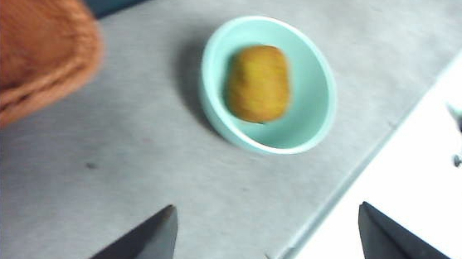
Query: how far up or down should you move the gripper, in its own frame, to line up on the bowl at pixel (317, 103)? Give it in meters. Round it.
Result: 0.03 m down
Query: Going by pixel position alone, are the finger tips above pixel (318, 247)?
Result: yes
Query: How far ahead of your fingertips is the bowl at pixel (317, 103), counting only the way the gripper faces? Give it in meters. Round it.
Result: 0.22 m
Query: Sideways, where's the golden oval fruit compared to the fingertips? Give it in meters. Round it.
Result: 0.01 m left
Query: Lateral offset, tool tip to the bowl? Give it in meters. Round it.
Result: 0.04 m right
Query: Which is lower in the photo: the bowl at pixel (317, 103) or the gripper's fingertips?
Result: the gripper's fingertips
